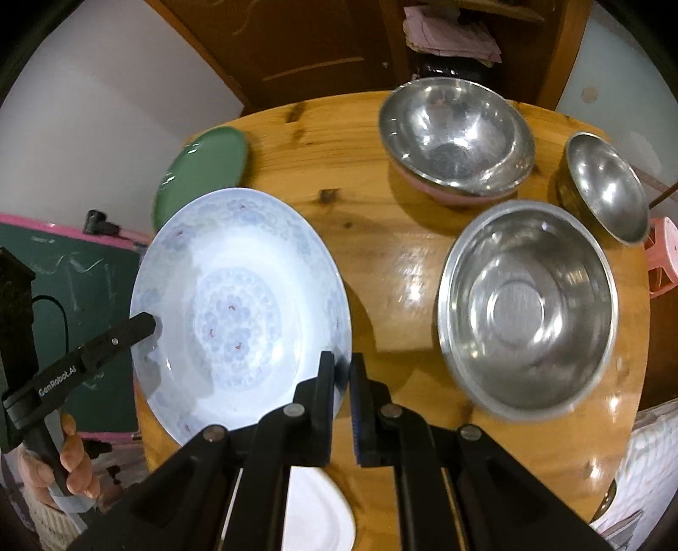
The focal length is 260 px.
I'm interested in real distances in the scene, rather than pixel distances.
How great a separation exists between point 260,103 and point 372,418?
162.9 centimetres

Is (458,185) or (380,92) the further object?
(380,92)

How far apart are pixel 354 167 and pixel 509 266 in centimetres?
17.0

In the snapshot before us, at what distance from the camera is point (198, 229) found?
0.536 ft

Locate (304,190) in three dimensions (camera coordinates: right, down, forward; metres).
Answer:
(-0.036, -0.104, 0.248)

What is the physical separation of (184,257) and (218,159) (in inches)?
7.51

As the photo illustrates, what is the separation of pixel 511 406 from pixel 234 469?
160 mm

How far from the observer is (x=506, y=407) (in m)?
0.129

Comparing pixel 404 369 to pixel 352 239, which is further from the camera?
pixel 352 239

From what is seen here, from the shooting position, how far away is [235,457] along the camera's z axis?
0.208 ft

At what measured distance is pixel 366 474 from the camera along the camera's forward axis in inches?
7.52

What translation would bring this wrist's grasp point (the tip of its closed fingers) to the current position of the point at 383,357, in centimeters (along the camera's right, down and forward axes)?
(3.4, 1.6, 7.5)

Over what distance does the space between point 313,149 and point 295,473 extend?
0.337 meters

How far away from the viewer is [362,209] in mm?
227

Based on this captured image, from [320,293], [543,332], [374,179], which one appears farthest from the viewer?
[374,179]

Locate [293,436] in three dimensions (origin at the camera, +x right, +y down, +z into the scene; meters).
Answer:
(-0.015, 0.046, 0.072)

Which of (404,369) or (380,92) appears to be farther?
(380,92)

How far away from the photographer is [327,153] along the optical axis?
247mm

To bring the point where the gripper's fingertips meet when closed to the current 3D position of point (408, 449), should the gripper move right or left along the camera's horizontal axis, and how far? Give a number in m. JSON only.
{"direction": "right", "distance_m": 0.018}

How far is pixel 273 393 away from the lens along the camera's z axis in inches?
5.92

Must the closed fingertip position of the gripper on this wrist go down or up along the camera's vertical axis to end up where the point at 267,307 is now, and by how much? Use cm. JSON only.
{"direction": "up", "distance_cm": 2.7}

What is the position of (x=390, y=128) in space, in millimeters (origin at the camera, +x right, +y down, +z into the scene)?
(38, -124, 166)

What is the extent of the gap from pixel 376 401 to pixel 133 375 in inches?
26.58

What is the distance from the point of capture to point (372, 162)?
231 millimetres

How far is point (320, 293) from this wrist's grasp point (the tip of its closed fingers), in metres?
0.039

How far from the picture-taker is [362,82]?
0.982 m

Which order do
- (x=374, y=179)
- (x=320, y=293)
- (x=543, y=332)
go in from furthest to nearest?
(x=374, y=179)
(x=543, y=332)
(x=320, y=293)
